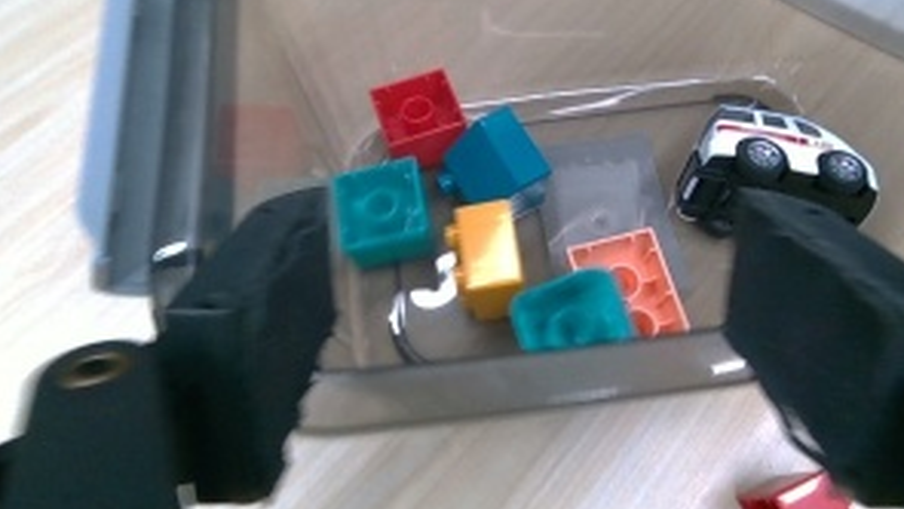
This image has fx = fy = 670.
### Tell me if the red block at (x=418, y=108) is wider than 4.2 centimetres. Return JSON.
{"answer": false}

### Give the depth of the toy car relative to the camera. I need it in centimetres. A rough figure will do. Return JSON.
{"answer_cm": 23}

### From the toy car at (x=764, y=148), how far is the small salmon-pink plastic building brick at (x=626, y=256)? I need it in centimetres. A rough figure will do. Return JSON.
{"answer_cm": 6}

